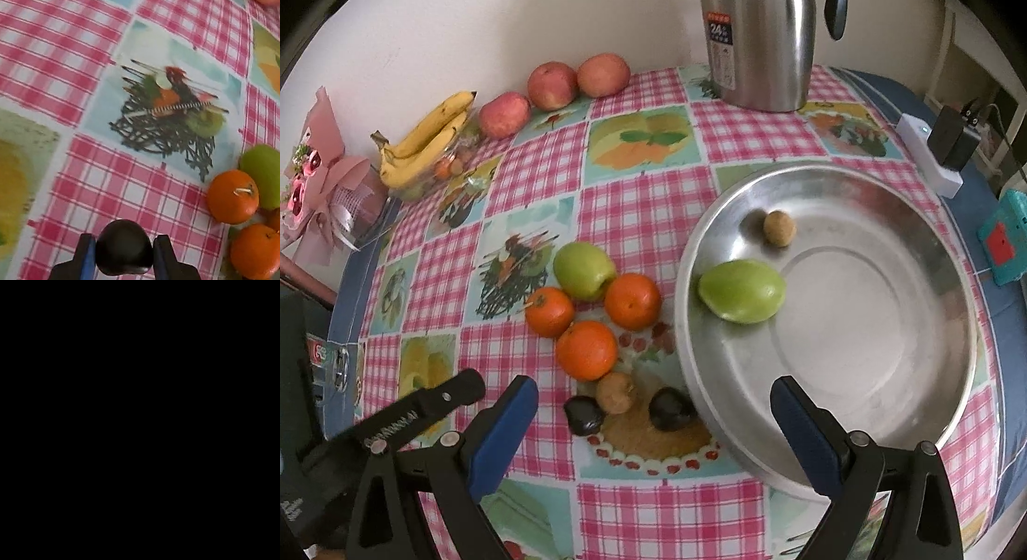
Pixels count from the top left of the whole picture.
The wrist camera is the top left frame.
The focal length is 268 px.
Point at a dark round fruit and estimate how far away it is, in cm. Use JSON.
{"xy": [124, 252], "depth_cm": 11.2}
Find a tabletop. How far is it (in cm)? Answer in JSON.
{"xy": [29, 39], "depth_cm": 17.0}
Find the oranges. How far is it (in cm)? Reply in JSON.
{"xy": [233, 196], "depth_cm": 15.7}
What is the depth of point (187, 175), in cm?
18.3
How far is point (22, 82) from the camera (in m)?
0.161
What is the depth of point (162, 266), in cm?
9.4
